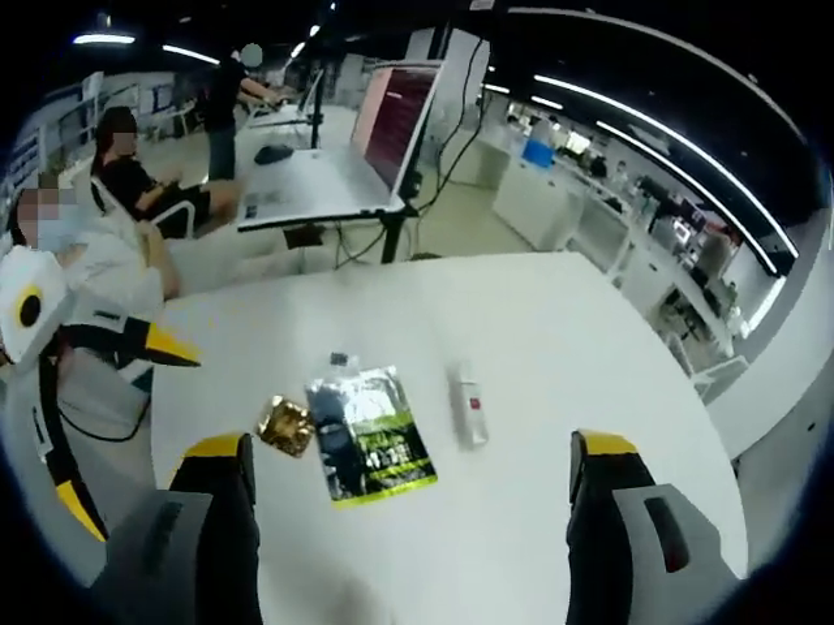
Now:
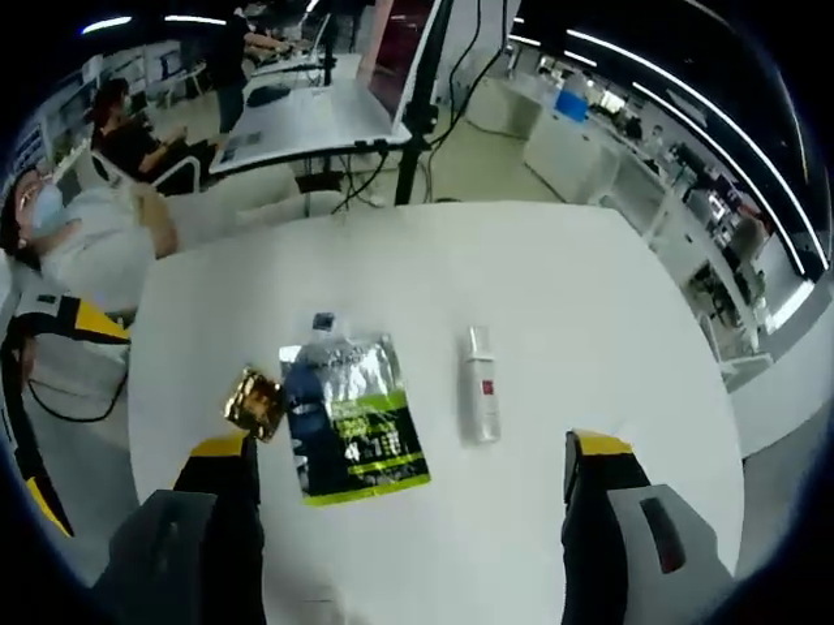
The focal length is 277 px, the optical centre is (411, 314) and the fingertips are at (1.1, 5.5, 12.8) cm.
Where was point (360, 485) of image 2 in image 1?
[380, 487]
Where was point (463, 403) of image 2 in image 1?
[457, 417]
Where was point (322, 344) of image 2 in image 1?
[340, 377]
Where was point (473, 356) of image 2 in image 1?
[461, 381]
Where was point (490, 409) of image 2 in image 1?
[478, 420]
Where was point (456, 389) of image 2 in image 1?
[450, 408]
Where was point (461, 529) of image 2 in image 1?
[467, 520]
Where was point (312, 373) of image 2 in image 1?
[334, 399]
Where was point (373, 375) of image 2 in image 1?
[384, 400]
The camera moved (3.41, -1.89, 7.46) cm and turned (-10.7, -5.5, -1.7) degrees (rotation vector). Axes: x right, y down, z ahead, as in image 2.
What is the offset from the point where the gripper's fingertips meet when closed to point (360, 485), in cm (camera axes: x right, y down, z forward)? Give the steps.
Same point in image 1: (380, 487)
Lens distortion: large, but it mostly cancels out here
With the camera's turn undone = (380, 487) rotated by (10.7, 5.5, 1.7) degrees = (404, 421)
Shift in y = 421 - 485 = -64 px
Pixels from centre = 421 - 314 = 107 px
Depth = (focal length * move down - pixels from centre * move ahead) / shift = (277 * (-1.89) - 107 * 7.46) / (-64) = (-523.53 - 798.22) / (-64) = -1321.75 / (-64) = 20.7 cm
Right of the camera: about -4.5 cm
Down from the camera: about 15.0 cm
From the fingertips = (right, down, depth) - fingertips = (-4.5, 15.0, 20.7) - (1.1, 5.5, 12.8) = (-5.6, 9.5, 7.9) cm
If I closed now, would that point be between the fingertips? no
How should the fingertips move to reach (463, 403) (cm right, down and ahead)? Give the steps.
Same point in image 1: (457, 417)
Lens distortion: too large to triangulate
Depth by eye: about 27.0 cm
Right of the camera: about 5.3 cm
Down from the camera: about 9.1 cm
From the fingertips = (right, down, depth) - fingertips = (5.3, 9.1, 27.0) - (1.1, 5.5, 12.8) = (4.2, 3.6, 14.2) cm
If I closed now, would that point be between the fingertips? no
